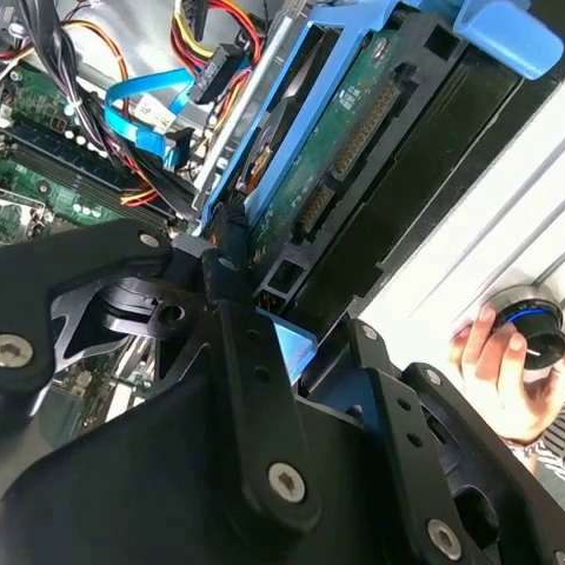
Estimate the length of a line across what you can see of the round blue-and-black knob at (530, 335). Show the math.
True size ≈ 7.9 cm
Endpoints: (517, 285), (540, 370)
Size in the image = √((540 − 517)² + (370 − 285)²) = 88 px
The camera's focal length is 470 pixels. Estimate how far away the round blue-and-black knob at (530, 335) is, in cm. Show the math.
Depth = focal length × true size ÷ size in the image = 470 × 7.9 ÷ 88 = 42.2 cm
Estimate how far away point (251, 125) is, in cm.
19.1
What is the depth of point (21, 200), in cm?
37.8
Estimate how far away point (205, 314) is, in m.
0.103
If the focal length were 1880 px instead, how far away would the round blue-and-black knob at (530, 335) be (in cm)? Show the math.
Depth = focal length × true size ÷ size in the image = 1880 × 7.9 ÷ 88 = 168.8 cm
